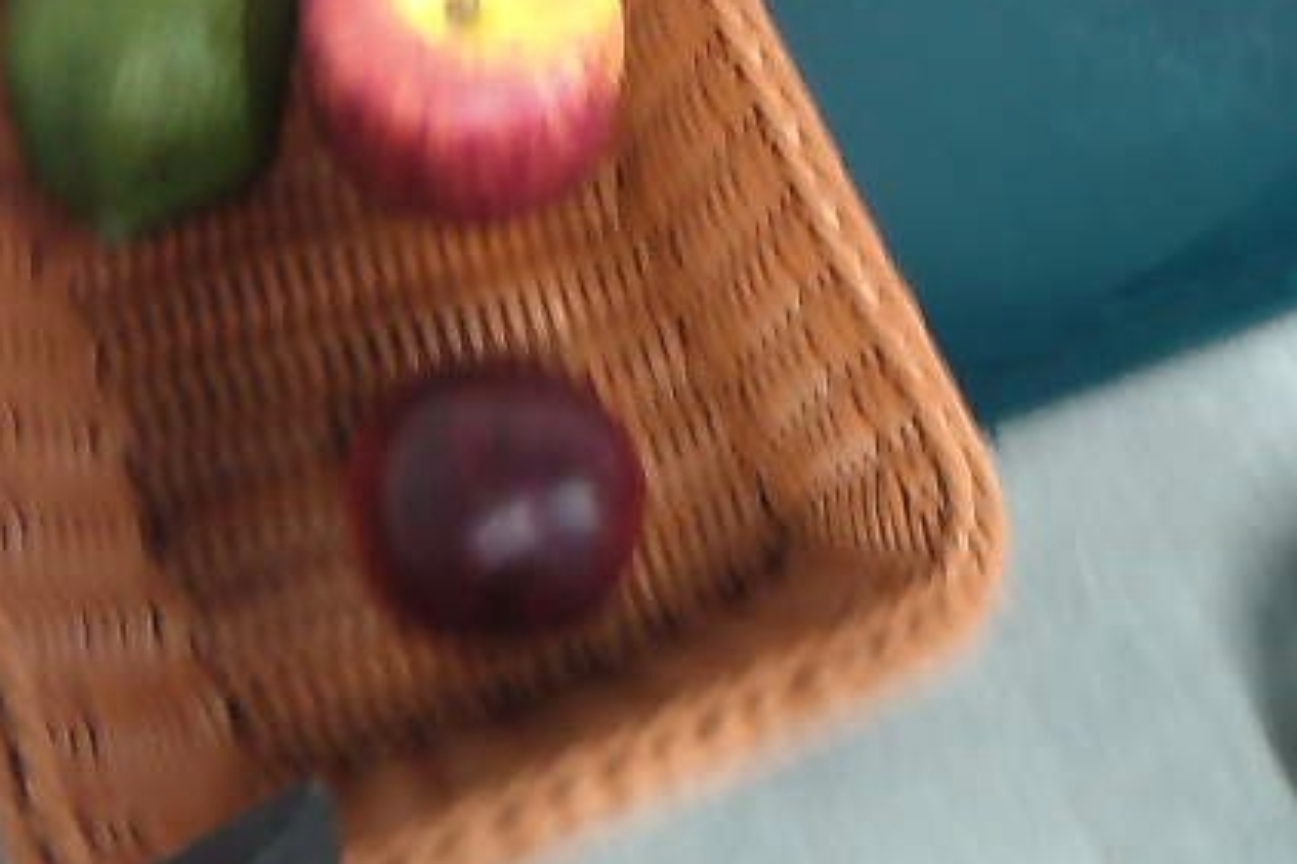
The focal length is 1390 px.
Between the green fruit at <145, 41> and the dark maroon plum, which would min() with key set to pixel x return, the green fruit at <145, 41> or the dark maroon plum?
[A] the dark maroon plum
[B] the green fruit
B
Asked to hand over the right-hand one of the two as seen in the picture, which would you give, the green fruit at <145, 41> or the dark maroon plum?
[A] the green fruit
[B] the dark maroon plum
B
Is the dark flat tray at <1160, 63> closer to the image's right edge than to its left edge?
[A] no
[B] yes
B
